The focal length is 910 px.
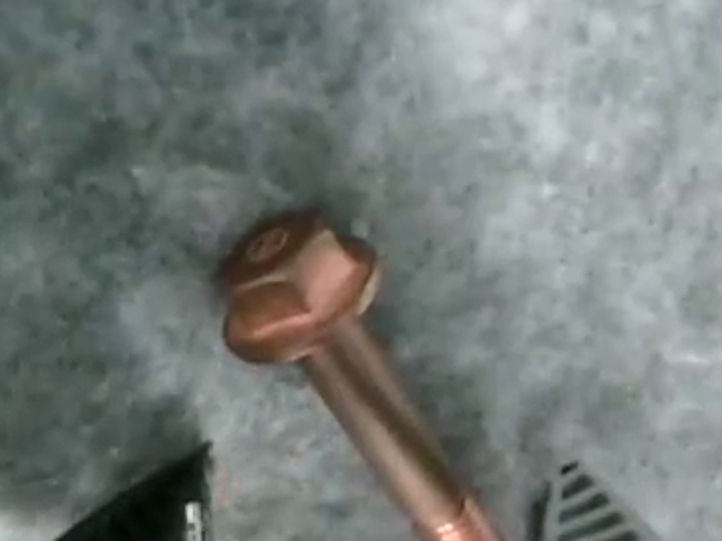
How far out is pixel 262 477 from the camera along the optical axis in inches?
4.60

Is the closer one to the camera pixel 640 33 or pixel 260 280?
pixel 260 280

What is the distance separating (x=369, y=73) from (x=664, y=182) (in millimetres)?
48

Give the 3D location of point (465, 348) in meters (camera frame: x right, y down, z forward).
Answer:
(0.014, 0.011, 0.126)

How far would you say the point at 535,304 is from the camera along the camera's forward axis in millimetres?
129

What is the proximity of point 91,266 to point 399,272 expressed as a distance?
0.040 meters

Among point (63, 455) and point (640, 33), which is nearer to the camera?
point (63, 455)

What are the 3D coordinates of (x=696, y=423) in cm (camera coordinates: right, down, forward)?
(5.2, 2.4, 14.6)

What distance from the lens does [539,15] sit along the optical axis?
12.0cm

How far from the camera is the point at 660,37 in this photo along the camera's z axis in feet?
0.421

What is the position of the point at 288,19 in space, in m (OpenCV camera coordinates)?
(-0.008, -0.029, 0.106)

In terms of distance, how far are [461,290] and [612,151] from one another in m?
0.028

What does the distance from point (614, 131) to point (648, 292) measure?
0.024 meters

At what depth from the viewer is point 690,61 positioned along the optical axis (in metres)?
0.131

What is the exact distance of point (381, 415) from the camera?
0.116 metres

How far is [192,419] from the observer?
11.1cm

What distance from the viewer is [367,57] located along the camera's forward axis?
111 millimetres

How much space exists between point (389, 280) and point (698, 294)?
2.00 inches

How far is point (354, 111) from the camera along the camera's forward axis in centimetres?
11.2

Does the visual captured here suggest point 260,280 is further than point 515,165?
No
